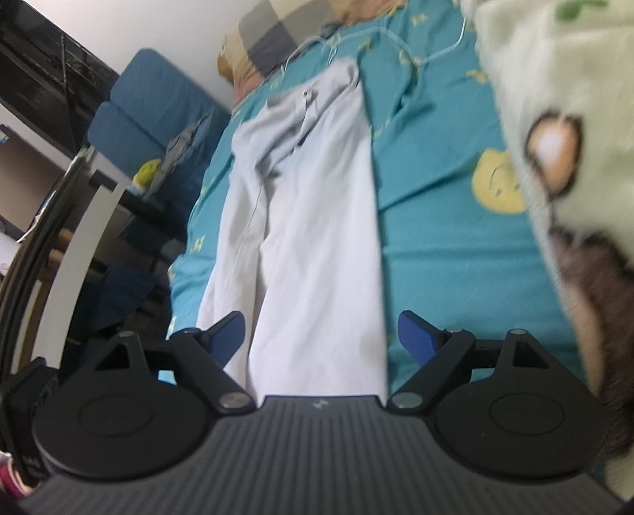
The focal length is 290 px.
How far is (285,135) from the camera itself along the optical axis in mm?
458

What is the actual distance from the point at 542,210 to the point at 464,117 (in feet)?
0.787

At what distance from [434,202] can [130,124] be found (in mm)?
1598

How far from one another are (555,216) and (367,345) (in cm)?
15.8

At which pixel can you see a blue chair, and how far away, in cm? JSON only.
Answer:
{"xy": [150, 103], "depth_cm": 118.6}

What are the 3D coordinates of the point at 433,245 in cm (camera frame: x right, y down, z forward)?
(9.3, -0.1, 23.2)

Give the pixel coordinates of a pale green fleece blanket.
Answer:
(555, 79)

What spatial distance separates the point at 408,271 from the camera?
0.778ft

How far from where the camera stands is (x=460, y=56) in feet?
1.139

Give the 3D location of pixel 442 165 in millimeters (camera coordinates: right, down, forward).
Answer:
(129, -87, 288)

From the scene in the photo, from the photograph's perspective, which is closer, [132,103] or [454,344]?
[454,344]

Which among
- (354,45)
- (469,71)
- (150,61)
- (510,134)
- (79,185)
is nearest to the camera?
(510,134)

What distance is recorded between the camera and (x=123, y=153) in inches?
52.02

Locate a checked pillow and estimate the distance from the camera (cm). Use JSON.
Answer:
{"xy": [285, 35], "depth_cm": 80.4}

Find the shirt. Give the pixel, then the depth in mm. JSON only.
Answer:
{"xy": [317, 237], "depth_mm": 290}

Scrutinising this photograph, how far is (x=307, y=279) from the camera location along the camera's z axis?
0.270 metres

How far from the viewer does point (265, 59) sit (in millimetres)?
858

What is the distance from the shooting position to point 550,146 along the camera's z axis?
0.341 ft

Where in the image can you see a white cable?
(394, 36)

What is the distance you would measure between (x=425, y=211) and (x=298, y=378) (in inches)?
7.38

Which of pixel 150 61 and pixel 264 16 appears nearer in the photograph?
pixel 264 16

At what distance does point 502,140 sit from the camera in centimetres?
25.3
